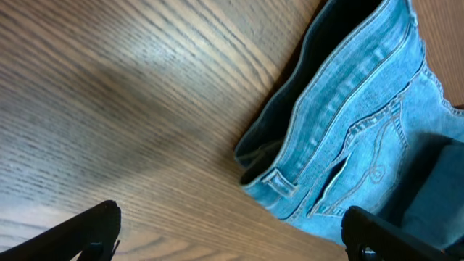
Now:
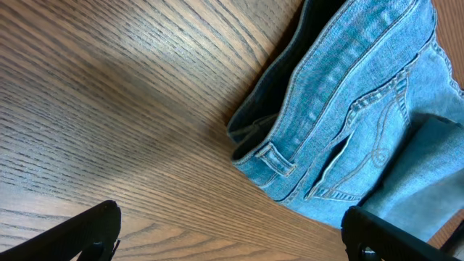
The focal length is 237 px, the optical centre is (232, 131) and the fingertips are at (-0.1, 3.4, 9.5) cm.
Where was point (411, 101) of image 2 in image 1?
[406, 120]
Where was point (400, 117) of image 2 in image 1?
[396, 136]
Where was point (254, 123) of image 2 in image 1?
[259, 148]
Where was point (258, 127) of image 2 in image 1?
[264, 152]
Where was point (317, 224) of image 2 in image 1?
[320, 240]
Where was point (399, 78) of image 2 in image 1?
[392, 104]
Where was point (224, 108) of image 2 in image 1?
[231, 127]
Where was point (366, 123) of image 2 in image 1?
[364, 142]
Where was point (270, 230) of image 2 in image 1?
[273, 244]
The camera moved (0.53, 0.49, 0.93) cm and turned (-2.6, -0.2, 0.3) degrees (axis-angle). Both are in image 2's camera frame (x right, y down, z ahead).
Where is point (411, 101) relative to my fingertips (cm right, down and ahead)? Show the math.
Same point in image 1: (406, 120)
Lens distortion: small
With the camera's turn undone = (406, 120) rotated by (2.6, 0.2, -0.3) degrees = (408, 108)
Parallax in y = 108 - 101 = 7 px, too small to triangulate
Depth by eye: about 23.9 cm
Right of the camera: about 18.3 cm
Down from the camera: about -3.1 cm
From the fingertips = (right, down, depth) - fingertips = (18.3, -3.1, 23.9) - (-0.1, 3.4, 9.5) = (18.4, -6.5, 14.4) cm
Between the fingers? no
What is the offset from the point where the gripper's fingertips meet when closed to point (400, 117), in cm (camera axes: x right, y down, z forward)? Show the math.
Same point in image 1: (396, 136)
Lens distortion: small
With the camera's turn undone = (396, 136) rotated by (2.6, 0.2, -0.3) degrees = (397, 124)
Parallax in y = 124 - 117 = 7 px, too small to triangulate
Depth by eye: about 24.3 cm
Right of the camera: about 17.5 cm
Down from the camera: about -1.4 cm
From the fingertips = (right, down, depth) - fingertips = (17.5, -1.4, 24.3) - (-0.1, 3.4, 9.5) = (17.6, -4.8, 14.8) cm
Between the fingers? no
